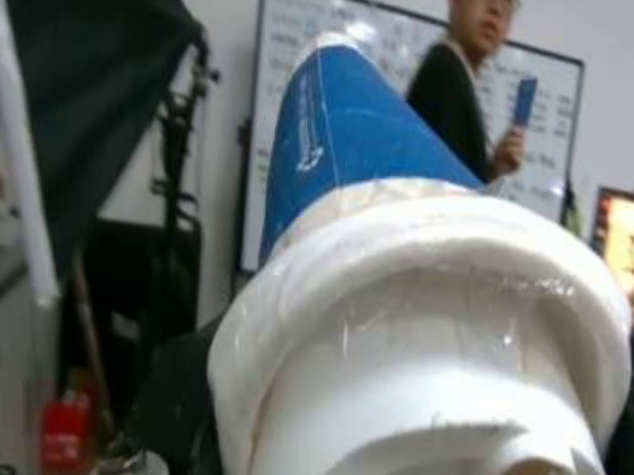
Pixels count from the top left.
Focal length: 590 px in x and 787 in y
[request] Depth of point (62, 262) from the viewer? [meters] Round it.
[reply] It's 1.09 meters away.
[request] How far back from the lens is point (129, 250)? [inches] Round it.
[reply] I'd say 95 inches.
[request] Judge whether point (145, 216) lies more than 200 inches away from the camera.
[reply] No.
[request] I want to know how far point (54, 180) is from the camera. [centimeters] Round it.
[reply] It's about 107 centimeters away.
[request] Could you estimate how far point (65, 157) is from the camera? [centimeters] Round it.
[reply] Looks like 108 centimeters.
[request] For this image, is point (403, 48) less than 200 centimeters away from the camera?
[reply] No.
